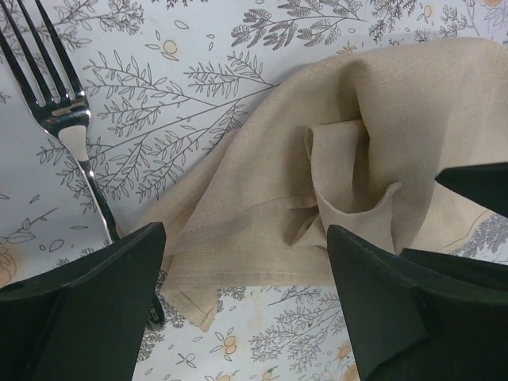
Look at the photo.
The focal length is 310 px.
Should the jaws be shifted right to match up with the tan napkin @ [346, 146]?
Yes
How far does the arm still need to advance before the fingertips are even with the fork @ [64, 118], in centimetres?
About 4.7 cm
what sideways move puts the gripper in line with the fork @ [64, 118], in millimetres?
Left 92 mm
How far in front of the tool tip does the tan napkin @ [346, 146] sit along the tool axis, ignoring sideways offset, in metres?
About 0.085 m
